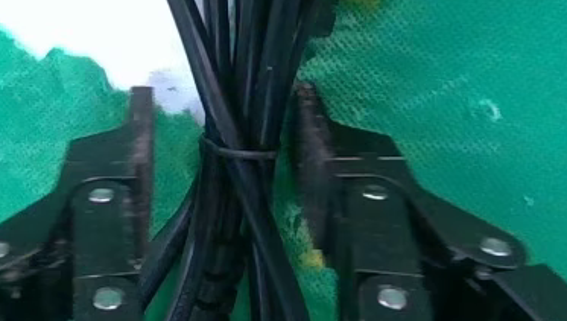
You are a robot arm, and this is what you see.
Of the two, the spot at pixel [300, 20] and the spot at pixel [224, 294], the farther is the spot at pixel [224, 294].
The distance between the lens and the spot at pixel [266, 79] is 0.14 meters.
The spot at pixel [411, 64] lies at roughly 0.17 meters from the camera.
